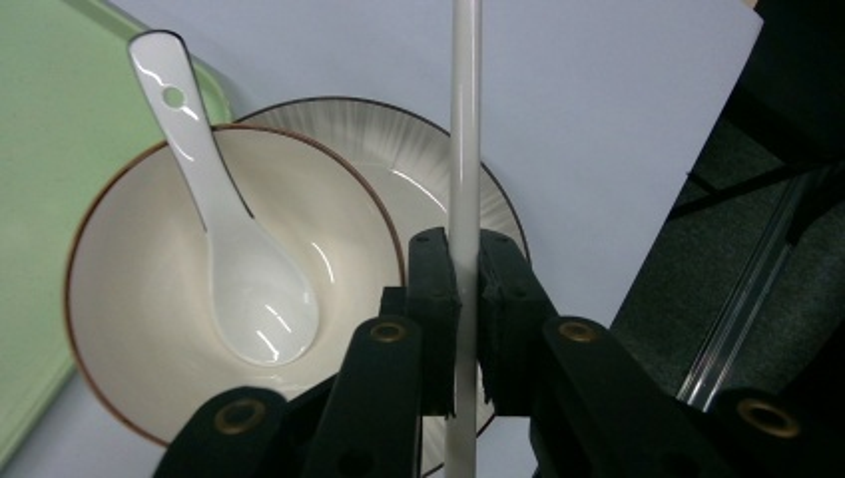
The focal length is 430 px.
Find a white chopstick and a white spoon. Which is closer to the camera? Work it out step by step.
White chopstick: at (463, 150), depth ~ 9.6 cm
White spoon: at (224, 239), depth ~ 17.0 cm
Comparison: 9.6 < 17.0
Answer: white chopstick
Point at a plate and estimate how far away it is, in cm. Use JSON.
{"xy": [439, 188], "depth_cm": 22.1}
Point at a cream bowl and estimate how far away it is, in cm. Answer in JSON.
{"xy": [128, 329], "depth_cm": 16.0}
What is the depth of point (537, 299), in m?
0.08
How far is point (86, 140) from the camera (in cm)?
20.9
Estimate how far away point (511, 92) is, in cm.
24.5
